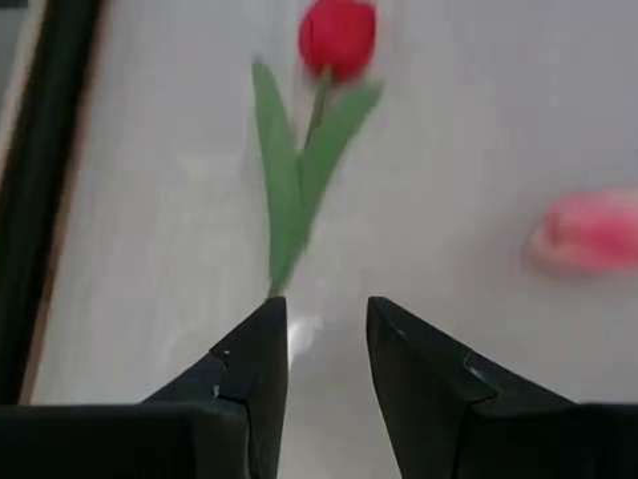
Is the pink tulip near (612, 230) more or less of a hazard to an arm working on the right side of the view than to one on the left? more
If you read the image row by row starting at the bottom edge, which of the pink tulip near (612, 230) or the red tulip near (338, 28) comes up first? the pink tulip
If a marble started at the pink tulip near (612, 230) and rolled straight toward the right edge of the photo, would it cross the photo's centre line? no
